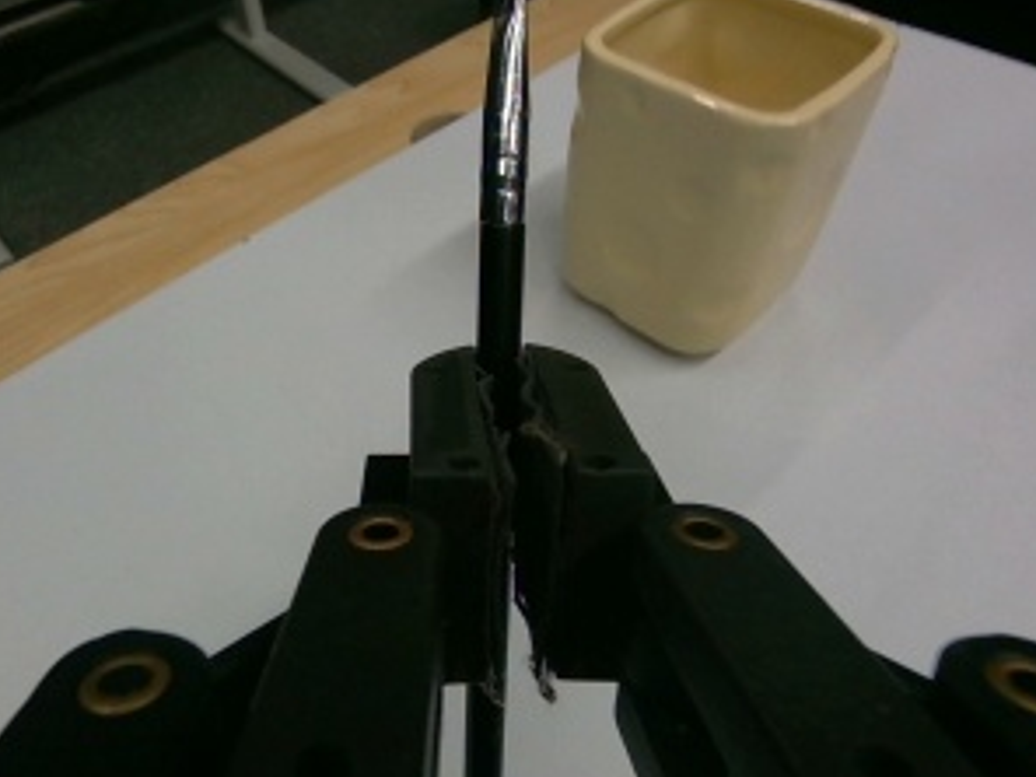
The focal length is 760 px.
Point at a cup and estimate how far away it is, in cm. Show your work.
Pixel: (733, 68)
Edges: (578, 101), (827, 206)
Span in pixels = sqrt((827 - 578)^2 + (206 - 101)^2) = 270 px
True span: about 9.7 cm
Distance = focal length * true span / span in pixels = 760 * 9.7 / 270 = 27.3 cm
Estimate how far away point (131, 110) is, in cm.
163.3
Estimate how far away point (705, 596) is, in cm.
6.3
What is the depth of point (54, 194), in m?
1.465
